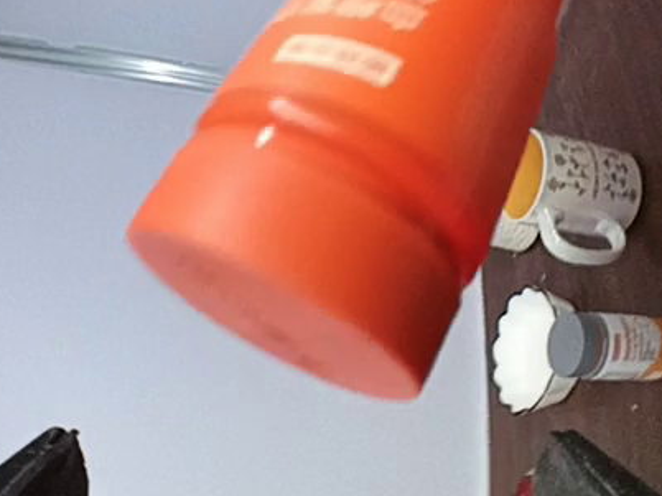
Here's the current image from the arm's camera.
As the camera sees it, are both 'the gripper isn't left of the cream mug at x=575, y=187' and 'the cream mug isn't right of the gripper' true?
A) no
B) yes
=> A)
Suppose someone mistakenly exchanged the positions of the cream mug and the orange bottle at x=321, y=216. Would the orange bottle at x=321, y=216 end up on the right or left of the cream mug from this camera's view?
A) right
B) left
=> A)
